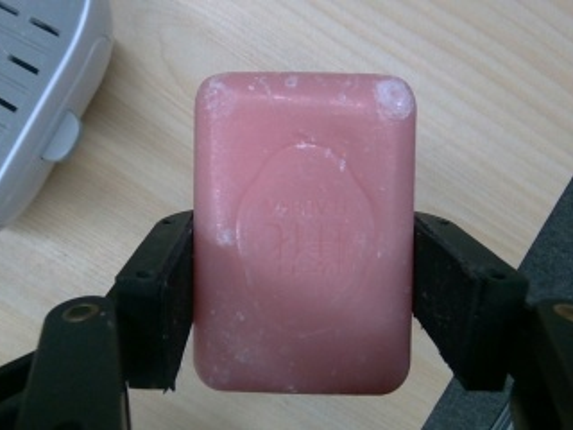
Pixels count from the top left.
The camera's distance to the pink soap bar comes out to 8.7 cm.
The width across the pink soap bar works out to 5.0 cm.
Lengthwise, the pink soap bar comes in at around 7.2 cm.
